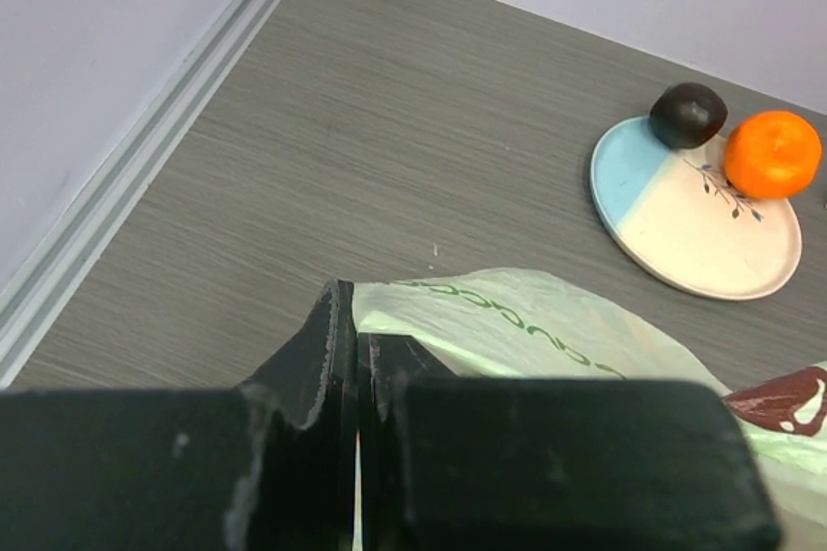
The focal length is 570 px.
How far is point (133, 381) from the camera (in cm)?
38.0
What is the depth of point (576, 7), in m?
0.651
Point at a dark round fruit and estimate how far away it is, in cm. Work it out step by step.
Position in the image: (688, 117)
Endpoints: (664, 92), (710, 139)
Span in pixels = √((710 - 664)² + (139 - 92)²) = 66 px
True span ≈ 6.3 cm
Depth = focal length × true span / span in pixels = 570 × 6.3 / 66 = 54.4 cm
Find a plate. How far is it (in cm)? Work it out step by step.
Position in the image: (716, 243)
Endpoints: (609, 131), (773, 291)
Span in pixels = √((773 - 609)² + (291 - 131)²) = 229 px
True span ≈ 20.5 cm
Depth = focal length × true span / span in pixels = 570 × 20.5 / 229 = 51.0 cm
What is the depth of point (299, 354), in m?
0.097
